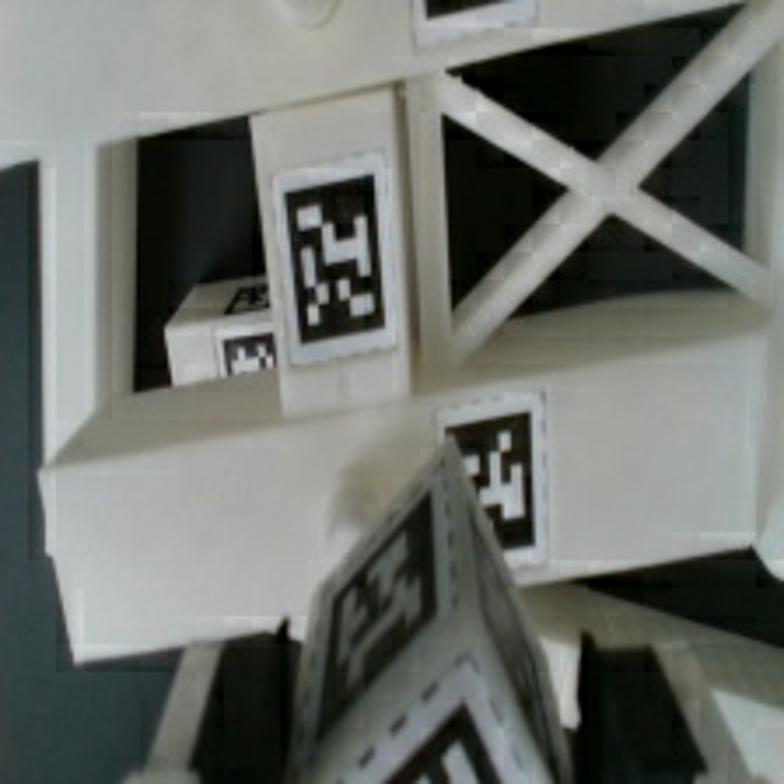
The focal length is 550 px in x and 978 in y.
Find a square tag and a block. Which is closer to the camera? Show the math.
Square tag: at (334, 222), depth ~ 11.9 cm
Block: at (225, 327), depth ~ 19.0 cm
Depths: 11.9 < 19.0
Closer to the camera: square tag
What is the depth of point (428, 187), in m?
0.125
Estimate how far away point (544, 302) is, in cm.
22.0
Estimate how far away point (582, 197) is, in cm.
12.6
